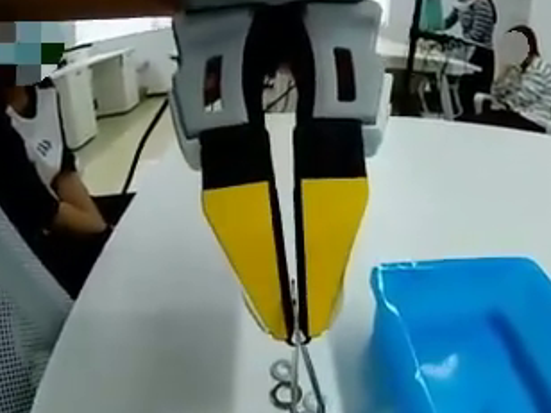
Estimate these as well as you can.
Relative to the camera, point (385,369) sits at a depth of 196 mm.
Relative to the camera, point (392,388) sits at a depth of 182 mm.
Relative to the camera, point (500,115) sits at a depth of 1871 mm.
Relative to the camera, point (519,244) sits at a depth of 324 mm.
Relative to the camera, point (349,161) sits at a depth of 115 mm.
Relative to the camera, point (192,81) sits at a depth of 130 mm.
